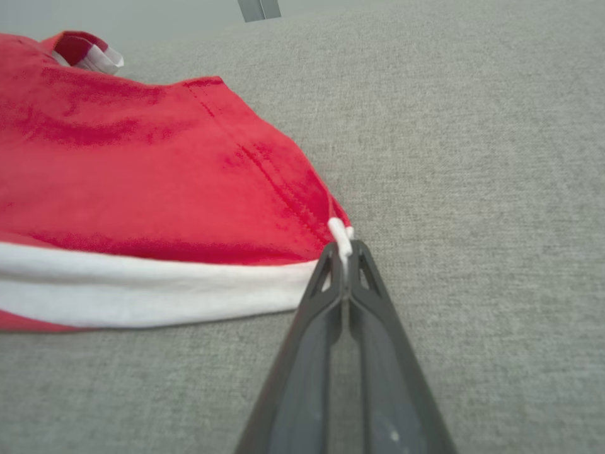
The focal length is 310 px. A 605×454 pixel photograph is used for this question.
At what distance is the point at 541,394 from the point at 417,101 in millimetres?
132

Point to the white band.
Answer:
(341,237)

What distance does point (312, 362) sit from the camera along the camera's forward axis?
6.5 centimetres

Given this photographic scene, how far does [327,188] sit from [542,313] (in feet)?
0.268

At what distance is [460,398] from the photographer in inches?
3.09

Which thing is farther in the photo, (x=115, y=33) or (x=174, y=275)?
(x=115, y=33)

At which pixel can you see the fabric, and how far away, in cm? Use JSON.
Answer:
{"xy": [120, 164], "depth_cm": 15.8}

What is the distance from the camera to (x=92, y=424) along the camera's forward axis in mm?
99

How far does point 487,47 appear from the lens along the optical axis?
17.0cm

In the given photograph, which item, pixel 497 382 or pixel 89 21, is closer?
pixel 497 382

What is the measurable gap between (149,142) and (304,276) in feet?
0.380

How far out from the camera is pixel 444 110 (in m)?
0.143

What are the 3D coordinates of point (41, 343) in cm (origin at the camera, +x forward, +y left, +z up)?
(12.0, 9.5, -4.3)

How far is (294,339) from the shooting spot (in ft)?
0.227

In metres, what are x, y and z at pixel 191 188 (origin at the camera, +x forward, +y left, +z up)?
(0.141, 0.048, 0.017)

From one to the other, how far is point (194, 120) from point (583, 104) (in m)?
0.189

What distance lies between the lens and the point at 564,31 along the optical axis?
0.168 m

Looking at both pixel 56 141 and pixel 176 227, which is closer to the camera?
pixel 176 227

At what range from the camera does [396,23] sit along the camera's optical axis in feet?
0.718
